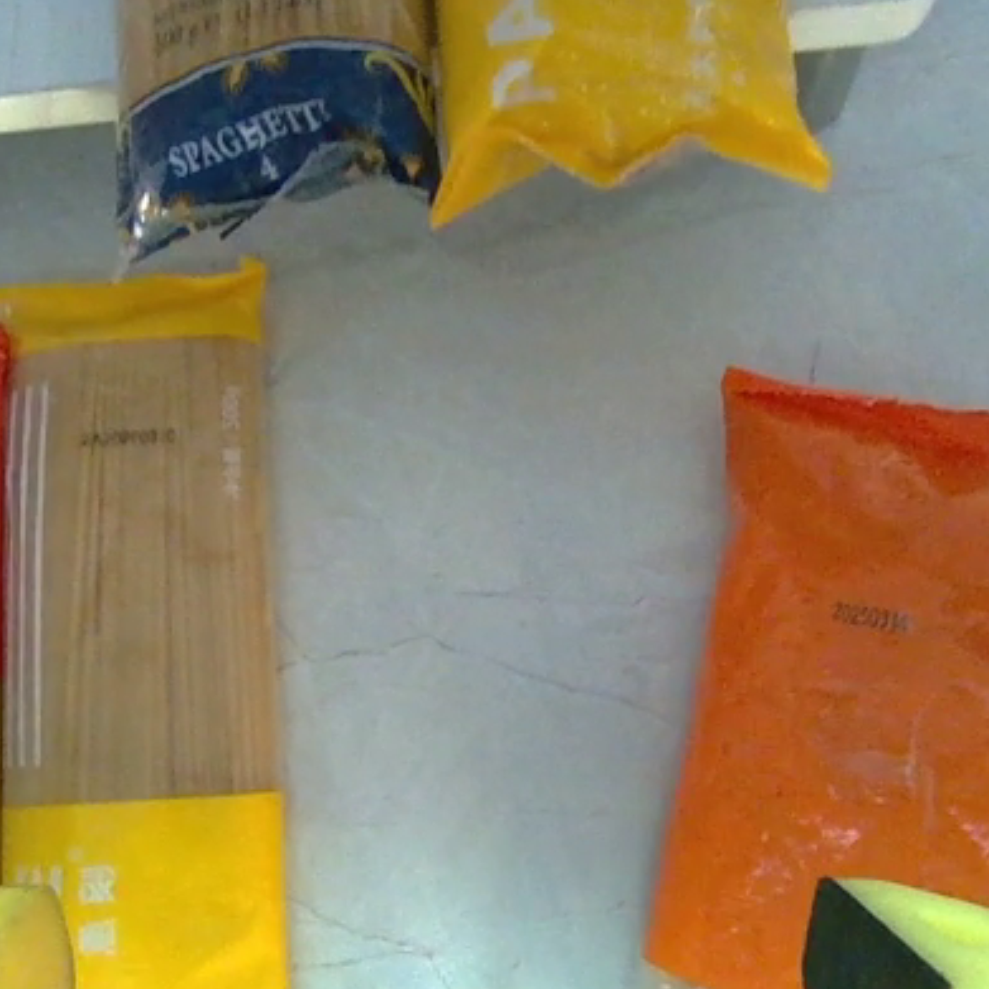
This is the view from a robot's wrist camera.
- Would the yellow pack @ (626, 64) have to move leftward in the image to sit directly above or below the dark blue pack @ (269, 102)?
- Yes
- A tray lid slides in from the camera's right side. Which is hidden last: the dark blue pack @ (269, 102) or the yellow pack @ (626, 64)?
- The dark blue pack
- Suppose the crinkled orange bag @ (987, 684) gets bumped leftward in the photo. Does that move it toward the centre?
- Yes
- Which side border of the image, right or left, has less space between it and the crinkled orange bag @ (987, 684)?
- Right
